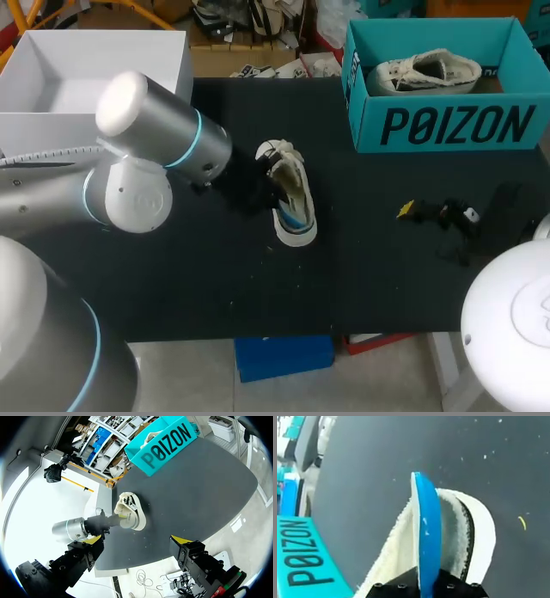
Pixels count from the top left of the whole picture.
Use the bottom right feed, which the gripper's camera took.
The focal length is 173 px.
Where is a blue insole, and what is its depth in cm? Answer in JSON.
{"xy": [426, 540], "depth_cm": 9.3}
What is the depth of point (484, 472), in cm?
15.8
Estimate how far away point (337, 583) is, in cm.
30.5
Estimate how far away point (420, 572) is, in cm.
9.1
